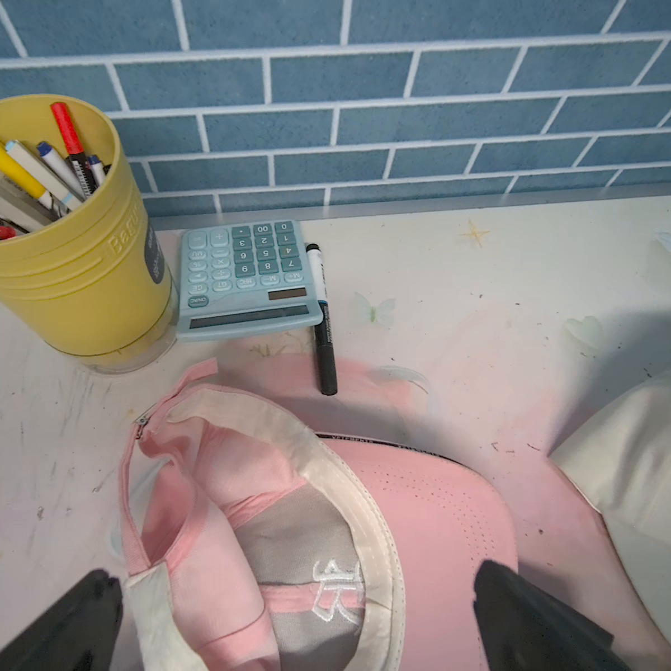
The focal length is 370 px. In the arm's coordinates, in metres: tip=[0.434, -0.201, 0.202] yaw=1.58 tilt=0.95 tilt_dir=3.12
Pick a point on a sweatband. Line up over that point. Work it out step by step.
Sweatband: pixel (378, 540)
Spot straight below the gripper: (287, 570)
Gap right in the image ≈ 0.050 m
Gap up in the image ≈ 0.014 m
Image right, in the arm's axes = (cos(yaw), sin(yaw)) = (cos(1.58), sin(1.58)) = (-0.009, 1.000)
Image up, in the arm's axes = (-sin(yaw), cos(yaw)) = (-1.000, -0.009)
Move = gap right * image right + gap up * image up = 0.050 * (-0.009, 1.000) + 0.014 * (-1.000, -0.009) = (-0.014, 0.050) m
Target = tip + move = (0.434, -0.201) + (-0.014, 0.050) = (0.420, -0.151) m
Distance to move = sqrt((-0.014)^2 + 0.050^2) = 0.052 m
Lined up to begin with (within 0.02 m)? 0.052 >= 0.02, so no
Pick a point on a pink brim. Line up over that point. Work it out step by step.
Pink brim: pixel (439, 512)
Spot straight below the gripper: (287, 570)
Gap right in the image ≈ 0.093 m
Gap up in the image ≈ 0.029 m
Image right, in the arm's axes = (cos(yaw), sin(yaw)) = (cos(1.58), sin(1.58)) = (-0.009, 1.000)
Image up, in the arm's axes = (-sin(yaw), cos(yaw)) = (-1.000, -0.009)
Move = gap right * image right + gap up * image up = 0.093 * (-0.009, 1.000) + 0.029 * (-1.000, -0.009) = (-0.030, 0.093) m
Target = tip + move = (0.434, -0.201) + (-0.030, 0.093) = (0.404, -0.108) m
Distance to move = sqrt((-0.030)^2 + 0.093^2) = 0.098 m
Lined up to begin with (within 0.02 m)? 0.098 >= 0.02, so no
